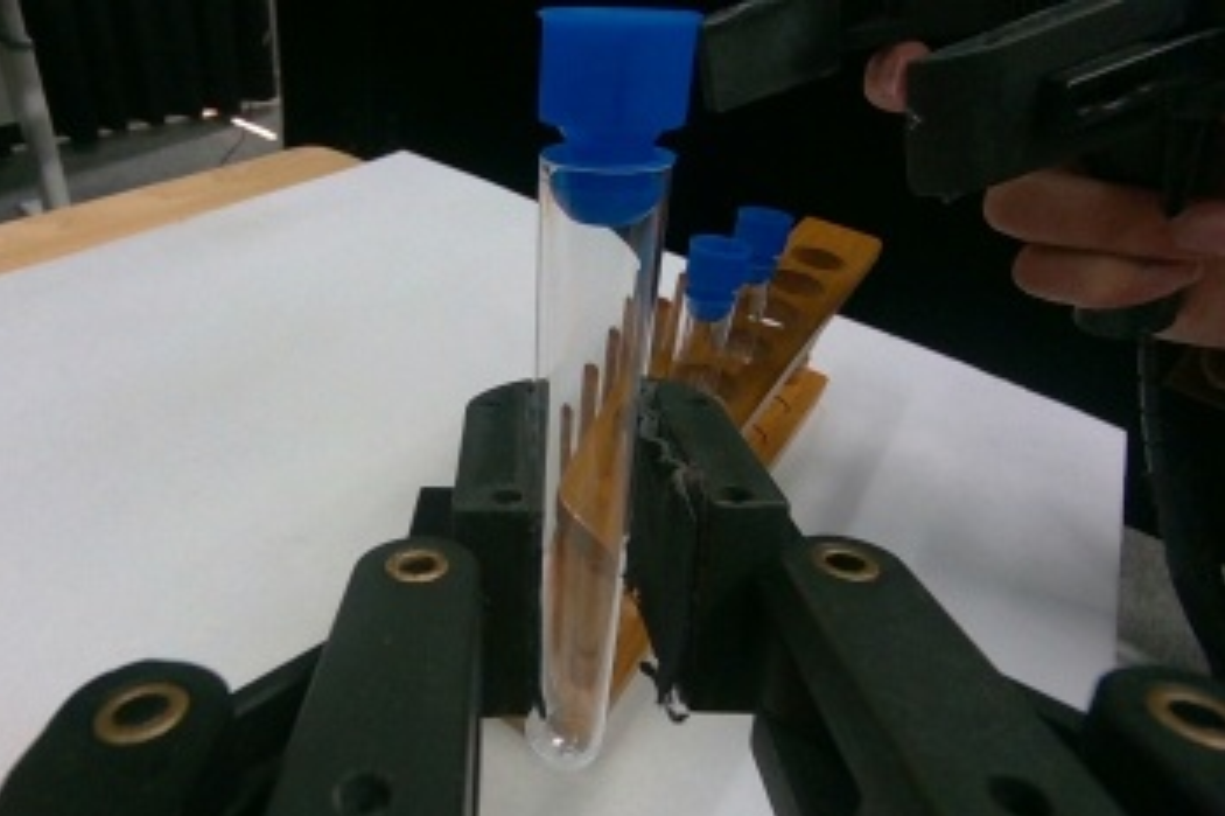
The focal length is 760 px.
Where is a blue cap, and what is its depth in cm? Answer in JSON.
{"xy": [719, 267], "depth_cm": 20.0}
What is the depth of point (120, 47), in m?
2.036
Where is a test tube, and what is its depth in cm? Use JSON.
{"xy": [614, 50], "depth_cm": 6.0}
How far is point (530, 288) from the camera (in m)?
0.437
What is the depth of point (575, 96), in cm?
6.2
